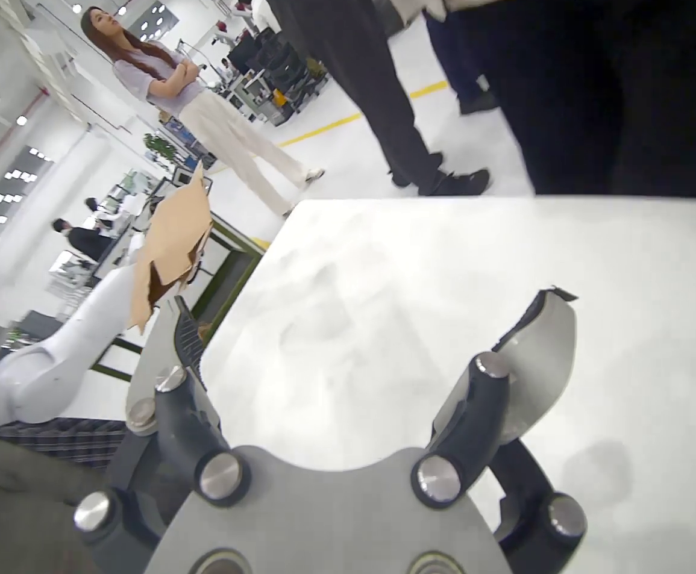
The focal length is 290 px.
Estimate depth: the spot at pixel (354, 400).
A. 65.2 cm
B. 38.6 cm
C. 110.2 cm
B. 38.6 cm
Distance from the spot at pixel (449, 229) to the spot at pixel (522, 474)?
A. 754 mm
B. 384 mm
B. 384 mm
